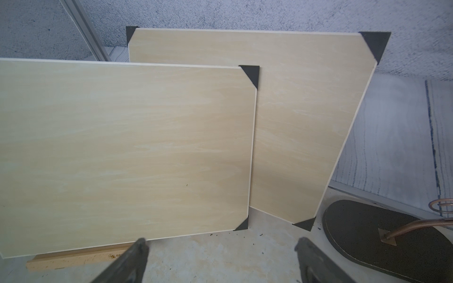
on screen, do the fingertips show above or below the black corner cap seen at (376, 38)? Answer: The fingertips appear below the black corner cap seen at (376, 38) in the picture.
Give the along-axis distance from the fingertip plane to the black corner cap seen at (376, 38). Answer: About 16.1 cm.
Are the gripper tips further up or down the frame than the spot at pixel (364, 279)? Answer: The gripper tips are further up in the frame.
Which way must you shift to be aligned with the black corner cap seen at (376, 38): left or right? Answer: Right for the black corner cap seen at (376, 38).
